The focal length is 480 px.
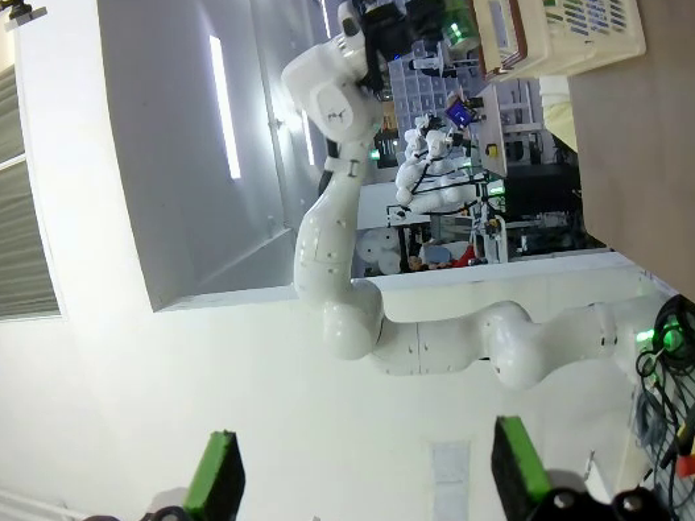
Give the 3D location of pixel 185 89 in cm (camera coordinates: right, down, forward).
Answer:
(-97.8, -105.1, 266.9)

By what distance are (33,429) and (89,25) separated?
249.1 cm

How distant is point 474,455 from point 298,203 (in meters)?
2.92

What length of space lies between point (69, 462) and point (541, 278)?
294.8 centimetres

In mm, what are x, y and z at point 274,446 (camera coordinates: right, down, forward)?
(-350, 899, 2178)

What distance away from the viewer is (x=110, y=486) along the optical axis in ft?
8.21

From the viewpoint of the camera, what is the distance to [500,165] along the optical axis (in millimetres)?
2677

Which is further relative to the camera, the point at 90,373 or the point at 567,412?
the point at 90,373

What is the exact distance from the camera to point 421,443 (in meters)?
2.03

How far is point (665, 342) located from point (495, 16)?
0.71 meters

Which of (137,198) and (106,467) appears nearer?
(137,198)

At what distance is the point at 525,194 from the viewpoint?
277.3 centimetres

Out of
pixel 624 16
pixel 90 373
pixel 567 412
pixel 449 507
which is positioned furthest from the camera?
pixel 90 373

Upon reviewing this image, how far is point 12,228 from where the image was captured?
2.40 meters

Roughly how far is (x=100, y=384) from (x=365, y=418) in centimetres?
146.6

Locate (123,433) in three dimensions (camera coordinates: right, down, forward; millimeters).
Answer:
(-1266, 966, 2370)

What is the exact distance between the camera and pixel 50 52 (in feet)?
6.43

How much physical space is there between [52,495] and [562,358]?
11.391 feet

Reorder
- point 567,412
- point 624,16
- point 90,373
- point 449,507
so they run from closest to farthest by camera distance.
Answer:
1. point 624,16
2. point 567,412
3. point 449,507
4. point 90,373

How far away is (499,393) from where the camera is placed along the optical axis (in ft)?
6.27

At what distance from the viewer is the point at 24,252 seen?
2415mm

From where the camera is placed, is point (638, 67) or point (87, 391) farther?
point (87, 391)

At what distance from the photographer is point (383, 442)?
2064 millimetres
